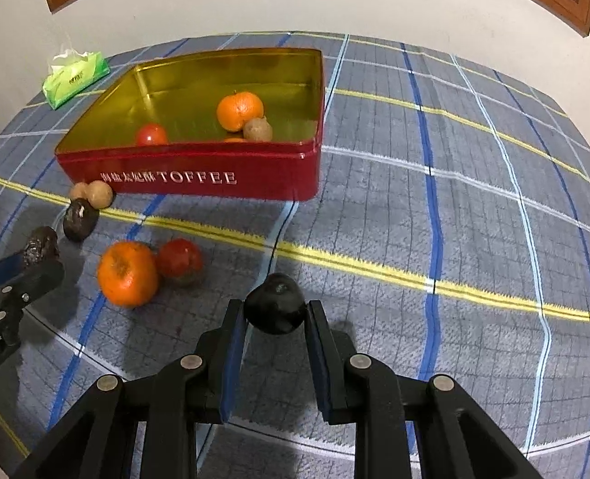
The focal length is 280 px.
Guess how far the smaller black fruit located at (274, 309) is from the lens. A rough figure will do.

4 inches.

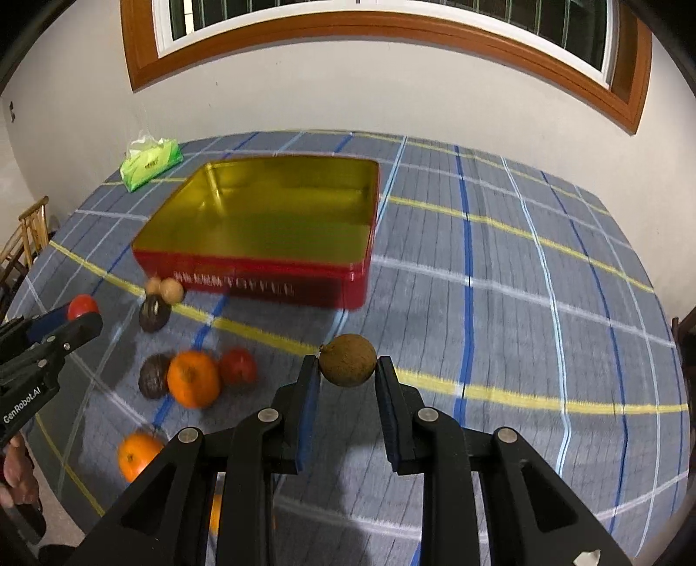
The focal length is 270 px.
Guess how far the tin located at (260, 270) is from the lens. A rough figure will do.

8 inches.

